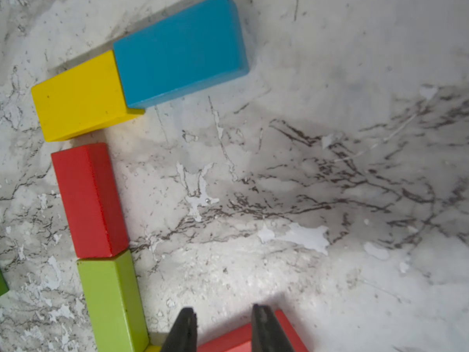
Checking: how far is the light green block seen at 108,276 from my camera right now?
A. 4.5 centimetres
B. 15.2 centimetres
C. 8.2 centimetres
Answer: B
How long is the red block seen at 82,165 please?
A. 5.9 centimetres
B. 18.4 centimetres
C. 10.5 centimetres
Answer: A
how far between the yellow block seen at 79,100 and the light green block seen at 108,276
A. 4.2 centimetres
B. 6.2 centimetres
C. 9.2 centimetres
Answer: C
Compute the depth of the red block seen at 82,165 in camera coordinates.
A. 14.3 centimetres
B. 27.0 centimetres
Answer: A
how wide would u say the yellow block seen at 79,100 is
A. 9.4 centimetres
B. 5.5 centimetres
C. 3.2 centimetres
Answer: C
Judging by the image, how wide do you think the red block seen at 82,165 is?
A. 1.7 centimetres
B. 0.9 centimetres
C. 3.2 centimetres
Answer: C
